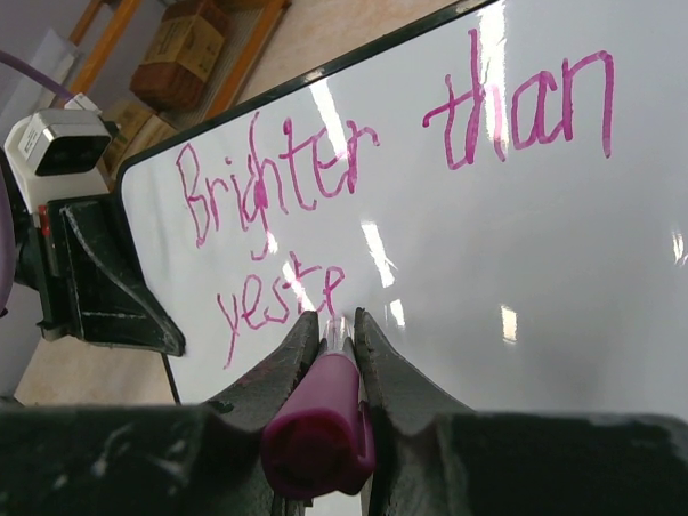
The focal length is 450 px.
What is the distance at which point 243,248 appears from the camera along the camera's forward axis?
250mm

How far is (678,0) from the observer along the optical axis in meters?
0.127

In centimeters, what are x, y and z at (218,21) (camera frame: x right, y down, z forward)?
(-18.0, -33.9, 63.8)

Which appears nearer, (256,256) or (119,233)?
(256,256)

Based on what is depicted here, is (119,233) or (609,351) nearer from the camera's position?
(609,351)

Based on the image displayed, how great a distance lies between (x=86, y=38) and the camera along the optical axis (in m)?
0.589

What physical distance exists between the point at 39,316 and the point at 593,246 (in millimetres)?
797

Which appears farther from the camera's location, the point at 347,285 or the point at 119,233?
the point at 119,233

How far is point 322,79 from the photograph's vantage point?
0.652ft

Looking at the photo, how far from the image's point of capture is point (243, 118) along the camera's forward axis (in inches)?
9.02

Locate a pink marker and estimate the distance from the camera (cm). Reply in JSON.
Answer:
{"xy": [320, 421], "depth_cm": 6.3}

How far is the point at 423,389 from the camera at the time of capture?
85mm

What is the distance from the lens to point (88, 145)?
1.000 feet

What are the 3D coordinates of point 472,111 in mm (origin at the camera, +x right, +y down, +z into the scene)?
(48, -55, 166)

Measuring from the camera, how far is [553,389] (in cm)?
16.5

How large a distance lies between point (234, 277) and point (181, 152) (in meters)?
0.079

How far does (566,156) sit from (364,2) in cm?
47.3

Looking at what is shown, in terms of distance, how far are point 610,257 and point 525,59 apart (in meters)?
0.074
